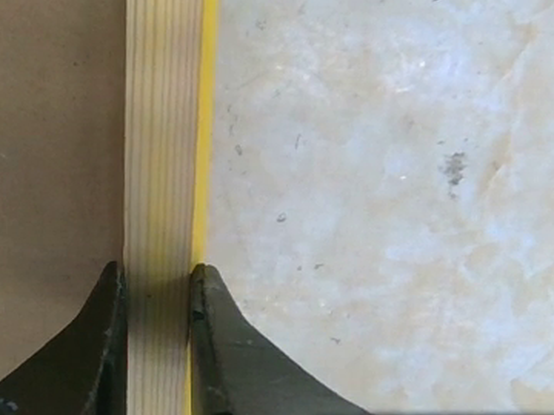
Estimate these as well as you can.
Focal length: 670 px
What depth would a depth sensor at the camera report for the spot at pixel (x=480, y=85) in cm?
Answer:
22.8
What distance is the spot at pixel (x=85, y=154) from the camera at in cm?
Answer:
15.6
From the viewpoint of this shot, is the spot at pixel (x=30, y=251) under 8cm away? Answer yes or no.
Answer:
no
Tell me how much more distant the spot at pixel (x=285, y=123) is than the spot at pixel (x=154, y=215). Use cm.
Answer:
8.8
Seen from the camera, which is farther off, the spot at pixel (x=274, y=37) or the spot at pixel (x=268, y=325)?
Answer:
spot at pixel (x=268, y=325)
